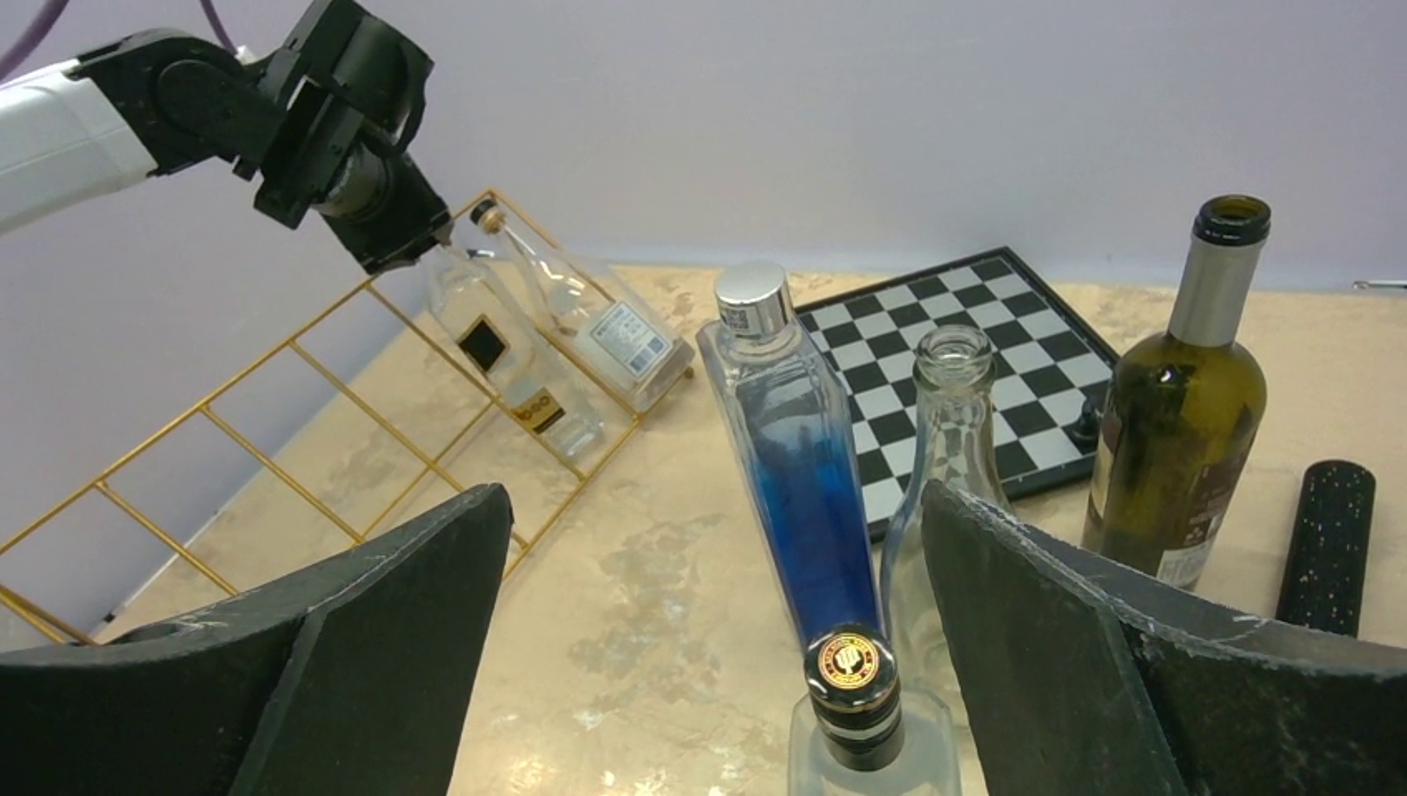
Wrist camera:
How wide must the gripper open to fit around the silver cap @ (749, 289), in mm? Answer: 32
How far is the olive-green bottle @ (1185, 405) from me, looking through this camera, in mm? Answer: 366
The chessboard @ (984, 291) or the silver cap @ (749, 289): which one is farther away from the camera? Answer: chessboard
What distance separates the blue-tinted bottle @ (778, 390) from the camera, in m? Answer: 0.34
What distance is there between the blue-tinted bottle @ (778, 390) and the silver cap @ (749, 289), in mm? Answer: 50
